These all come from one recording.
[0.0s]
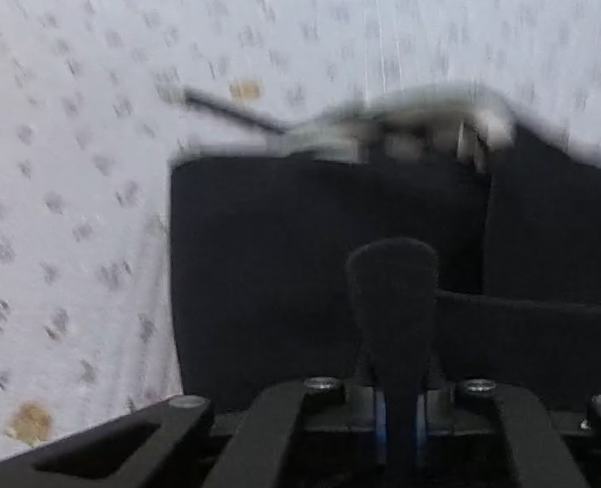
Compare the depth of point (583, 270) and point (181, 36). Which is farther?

point (181, 36)

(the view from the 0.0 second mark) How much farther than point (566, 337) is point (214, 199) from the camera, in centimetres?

4.7 cm

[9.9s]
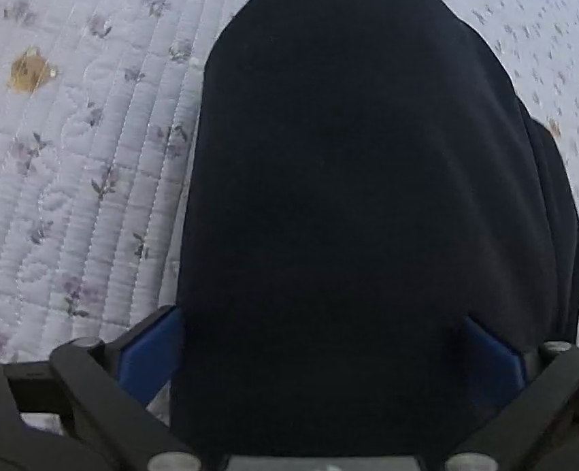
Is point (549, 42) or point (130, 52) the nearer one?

point (130, 52)

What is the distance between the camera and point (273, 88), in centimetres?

18.2 cm

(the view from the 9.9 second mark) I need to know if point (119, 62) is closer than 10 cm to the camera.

no

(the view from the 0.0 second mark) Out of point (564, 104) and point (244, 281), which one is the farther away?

point (564, 104)

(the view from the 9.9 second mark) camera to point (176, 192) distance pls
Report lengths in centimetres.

23.1 cm

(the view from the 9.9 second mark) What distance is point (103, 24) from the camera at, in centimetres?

24.5 cm

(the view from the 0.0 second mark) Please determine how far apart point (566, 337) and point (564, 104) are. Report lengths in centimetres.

21.5 cm

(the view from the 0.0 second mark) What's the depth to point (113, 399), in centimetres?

23.3 cm

